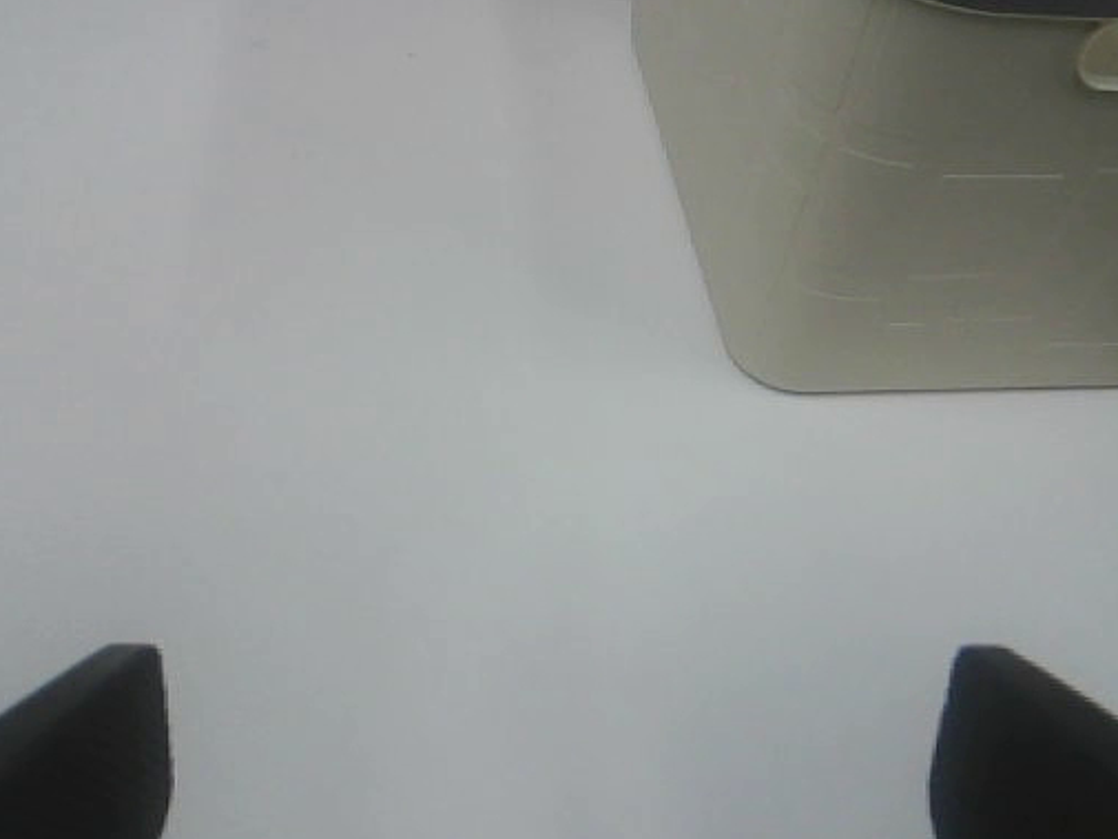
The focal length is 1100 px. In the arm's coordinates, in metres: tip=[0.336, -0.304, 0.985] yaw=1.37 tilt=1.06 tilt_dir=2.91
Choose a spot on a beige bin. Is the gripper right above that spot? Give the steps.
Beige bin: pixel (906, 191)
Going straight down, the gripper lands: below the image
Error right in the image: about 0.134 m
Error up in the image: about 0.257 m
Image right, in the arm's axes = (cos(yaw), sin(yaw)) = (cos(1.37), sin(1.37)) = (0.199, 0.980)
Image up, in the arm's axes = (-sin(yaw), cos(yaw)) = (-0.980, 0.199)
Move = error right * image right + error up * image up = 0.134 * (0.199, 0.980) + 0.257 * (-0.980, 0.199) = (-0.225, 0.182) m
Target = tip + move = (0.336, -0.304) + (-0.225, 0.182) = (0.111, -0.122) m
Distance to move = sqrt((-0.225)^2 + 0.182^2) = 0.289 m
Lined up (within 0.02 m)? 0.289 >= 0.02, so no
